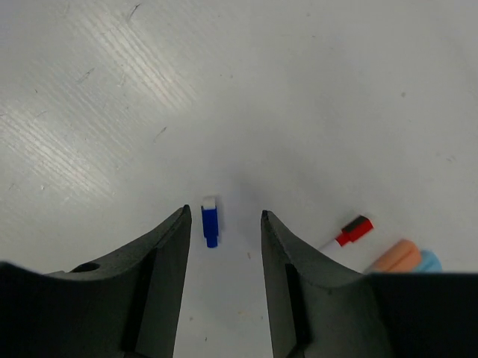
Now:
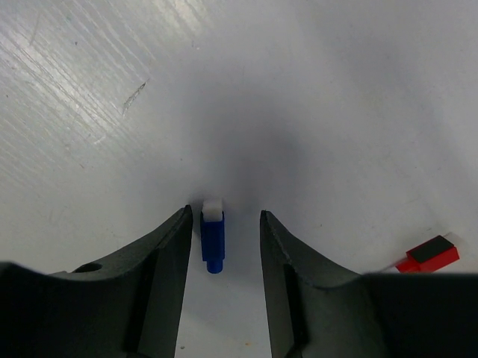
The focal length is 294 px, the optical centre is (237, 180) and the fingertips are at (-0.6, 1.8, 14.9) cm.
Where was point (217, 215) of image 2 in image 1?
[212, 205]
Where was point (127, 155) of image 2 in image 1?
[148, 171]
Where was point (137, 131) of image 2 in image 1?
[159, 155]
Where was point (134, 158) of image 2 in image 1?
[153, 172]
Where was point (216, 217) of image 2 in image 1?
[211, 206]
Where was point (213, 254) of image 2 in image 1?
[210, 233]
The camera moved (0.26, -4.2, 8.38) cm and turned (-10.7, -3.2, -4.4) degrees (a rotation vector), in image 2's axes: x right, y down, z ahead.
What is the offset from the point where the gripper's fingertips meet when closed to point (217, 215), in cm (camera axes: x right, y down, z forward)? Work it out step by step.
In image 1: (212, 205)
Lens distortion: small
Corrected for the turn = (212, 205) rotated by (10.7, 3.2, 4.4) degrees = (229, 149)
Parallax in y = 149 - 215 = -66 px
Pixels from centre = 149 - 180 = -31 px
Depth = (focal length * move down - pixels from centre * move ahead) / parallax = (294 * (-4.2) - (-31) * 8.38) / (-66) = (-1234.8 - (-259.78)) / (-66) = -975.02 / (-66) = 14.8 cm
Right of the camera = (x - centre x) * depth / focal length = (217 - 237) * 14.8 / 294 = -1.0 cm
Down from the camera = (y - centre y) * depth / focal length = (215 - 180) * 14.8 / 294 = 1.8 cm
From the fingertips = (right, down, depth) - fingertips = (-1.0, 1.8, 14.8) - (-0.6, 1.8, 14.9) = (-0.4, 0.0, -0.1) cm
If I closed now, would that point be between the fingertips? yes
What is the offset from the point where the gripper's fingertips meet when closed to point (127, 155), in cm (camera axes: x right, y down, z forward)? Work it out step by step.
In image 1: (148, 171)
Lens distortion: small
Corrected for the turn = (148, 171) rotated by (10.7, 3.2, 4.4) degrees = (167, 109)
Parallax in y = 109 - 155 = -46 px
Pixels from centre = 109 - 180 = -71 px
Depth = (focal length * move down - pixels from centre * move ahead) / parallax = (294 * (-4.2) - (-71) * 8.38) / (-46) = (-1234.8 - (-594.98)) / (-46) = -639.82 / (-46) = 13.9 cm
Right of the camera = (x - centre x) * depth / focal length = (127 - 237) * 13.9 / 294 = -5.2 cm
Down from the camera = (y - centre y) * depth / focal length = (155 - 180) * 13.9 / 294 = -1.2 cm
From the fingertips = (right, down, depth) - fingertips = (-5.2, -1.2, 13.9) - (-0.6, 1.8, 14.9) = (-4.6, -3.0, -1.0) cm
If I closed now, would that point be between the fingertips? no
